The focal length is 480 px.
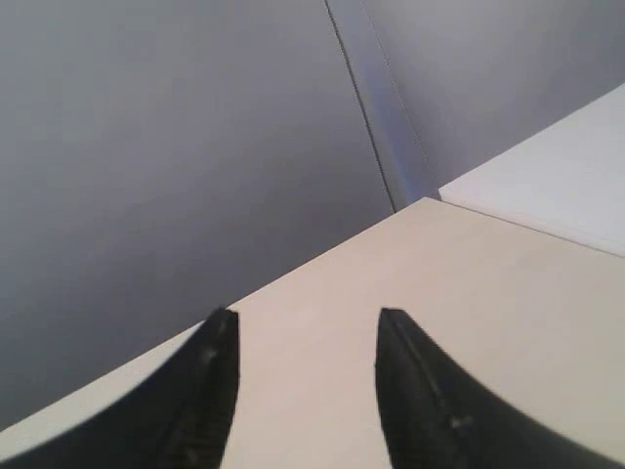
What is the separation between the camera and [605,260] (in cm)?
46.9

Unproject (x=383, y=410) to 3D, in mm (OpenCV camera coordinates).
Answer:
(16, 44, 111)

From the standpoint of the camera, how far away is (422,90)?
832mm

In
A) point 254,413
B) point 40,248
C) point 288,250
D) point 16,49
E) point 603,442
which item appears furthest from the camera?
point 288,250

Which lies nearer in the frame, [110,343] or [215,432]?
[215,432]

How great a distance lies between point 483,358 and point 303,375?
180mm

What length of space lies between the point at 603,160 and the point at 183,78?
59.4cm

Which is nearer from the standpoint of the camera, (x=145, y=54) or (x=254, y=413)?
(x=254, y=413)

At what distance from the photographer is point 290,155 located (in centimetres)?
80.4

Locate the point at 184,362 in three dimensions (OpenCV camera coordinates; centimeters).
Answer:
(-2.3, 2.7, 8.8)

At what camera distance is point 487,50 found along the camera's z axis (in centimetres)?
84.2

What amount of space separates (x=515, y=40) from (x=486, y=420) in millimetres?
910

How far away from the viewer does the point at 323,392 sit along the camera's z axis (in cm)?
46.2

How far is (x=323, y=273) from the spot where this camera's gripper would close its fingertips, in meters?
0.566

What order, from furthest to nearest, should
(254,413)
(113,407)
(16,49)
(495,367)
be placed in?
(16,49), (254,413), (495,367), (113,407)

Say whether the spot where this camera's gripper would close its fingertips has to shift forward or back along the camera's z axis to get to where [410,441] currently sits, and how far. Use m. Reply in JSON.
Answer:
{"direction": "back", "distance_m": 0.030}

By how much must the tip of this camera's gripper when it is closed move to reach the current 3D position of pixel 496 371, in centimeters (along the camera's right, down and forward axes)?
(15.3, 9.6, 27.9)

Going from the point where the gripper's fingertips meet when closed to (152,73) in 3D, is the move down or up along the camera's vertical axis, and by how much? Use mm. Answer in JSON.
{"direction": "up", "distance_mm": 237}

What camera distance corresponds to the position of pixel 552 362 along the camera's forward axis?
38.6 centimetres

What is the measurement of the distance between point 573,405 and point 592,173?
1.262ft

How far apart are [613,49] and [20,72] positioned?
3.276 feet

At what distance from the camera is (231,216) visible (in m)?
0.802

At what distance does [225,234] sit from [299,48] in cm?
32.3

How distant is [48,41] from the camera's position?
0.650 metres

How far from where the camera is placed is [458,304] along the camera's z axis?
0.498 m

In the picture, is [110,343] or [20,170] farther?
[110,343]

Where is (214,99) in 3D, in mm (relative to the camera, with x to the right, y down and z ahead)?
(-148, -178, 736)
